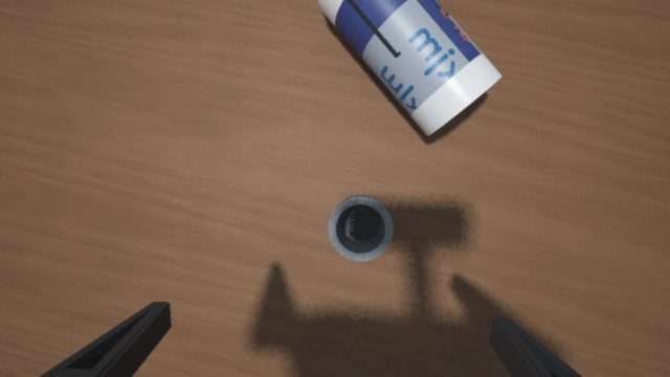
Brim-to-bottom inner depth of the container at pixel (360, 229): 1.2 inches
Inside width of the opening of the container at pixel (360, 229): 1.0 inches
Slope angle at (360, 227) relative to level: 0°
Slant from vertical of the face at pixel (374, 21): 57°
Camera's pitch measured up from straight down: 4°
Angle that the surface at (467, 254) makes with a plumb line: 90°
